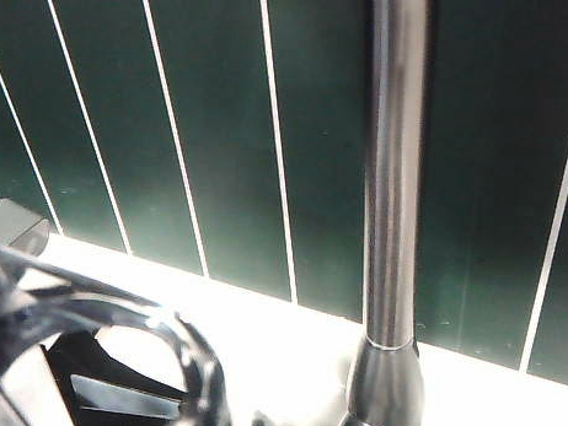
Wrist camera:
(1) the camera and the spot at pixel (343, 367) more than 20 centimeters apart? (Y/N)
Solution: Y
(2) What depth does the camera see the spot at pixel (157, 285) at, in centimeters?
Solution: Around 45.8 centimeters
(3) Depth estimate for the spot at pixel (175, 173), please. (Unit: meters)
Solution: Around 0.389 meters
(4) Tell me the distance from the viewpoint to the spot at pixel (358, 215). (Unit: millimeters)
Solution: Around 333 millimeters
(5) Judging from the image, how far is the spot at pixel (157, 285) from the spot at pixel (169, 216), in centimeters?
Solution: Around 7.2 centimeters
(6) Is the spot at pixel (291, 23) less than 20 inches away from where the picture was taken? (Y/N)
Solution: Y
